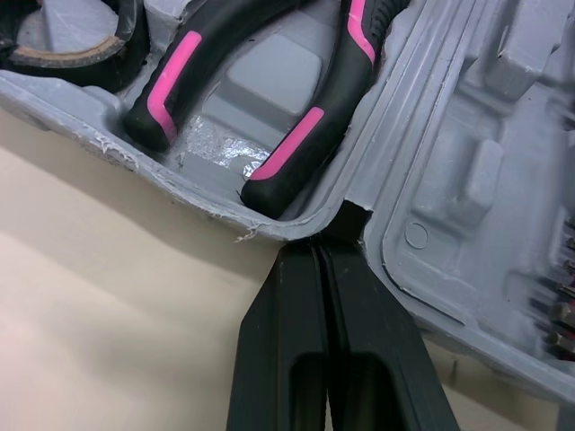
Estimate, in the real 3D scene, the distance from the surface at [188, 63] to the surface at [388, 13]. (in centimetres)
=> Just about 6.3 centimetres.
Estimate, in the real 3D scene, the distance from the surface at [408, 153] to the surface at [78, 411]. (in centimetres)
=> Just about 10.5 centimetres.
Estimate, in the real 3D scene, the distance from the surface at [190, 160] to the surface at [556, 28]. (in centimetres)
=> Just about 13.4 centimetres.
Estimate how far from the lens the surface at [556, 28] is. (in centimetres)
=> The depth is 12.1 centimetres.
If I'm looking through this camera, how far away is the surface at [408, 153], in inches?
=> Approximately 3.6 inches.
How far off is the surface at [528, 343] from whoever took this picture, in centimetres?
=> 9.1 centimetres, roughly.
